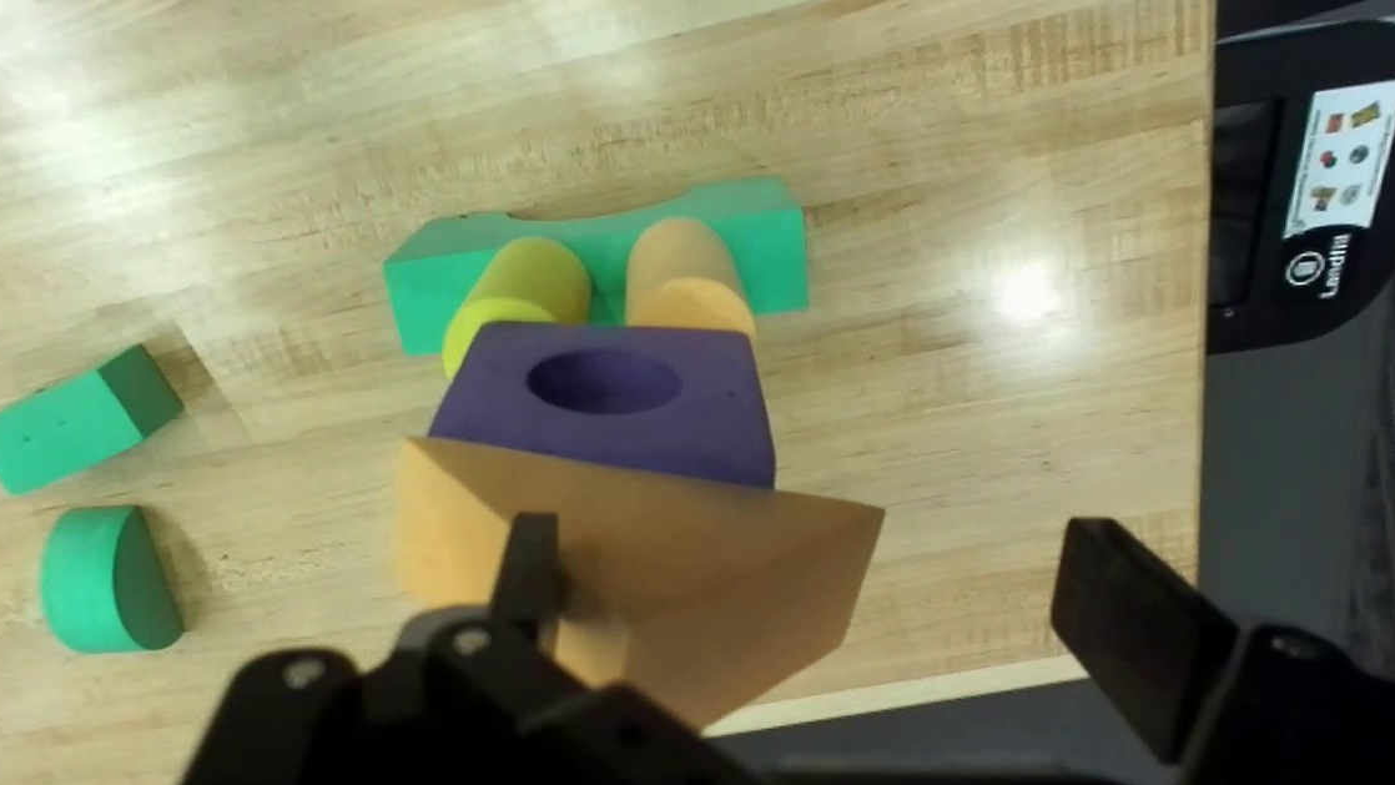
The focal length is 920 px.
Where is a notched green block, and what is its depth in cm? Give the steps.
Location: (84, 419)
Edges: (57, 386), (95, 463)
Size in pixels = √((95 − 57)² + (463 − 386)²) = 86 px
True size ≈ 3.7 cm
Distance from the camera = focal length × true size ÷ size in pixels = 920 × 3.7 ÷ 86 = 39.6 cm
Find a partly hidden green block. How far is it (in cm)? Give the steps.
Location: (111, 613)
Edges: (103, 507), (114, 652)
Size in pixels = √((114 − 103)² + (652 − 507)²) = 145 px
True size ≈ 7.2 cm
Distance from the camera = focal length × true size ÷ size in pixels = 920 × 7.2 ÷ 145 = 45.7 cm
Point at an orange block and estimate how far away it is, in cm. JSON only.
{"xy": [716, 565], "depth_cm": 16.1}
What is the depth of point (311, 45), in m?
0.366
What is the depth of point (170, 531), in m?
0.467
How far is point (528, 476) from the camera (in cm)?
17.6
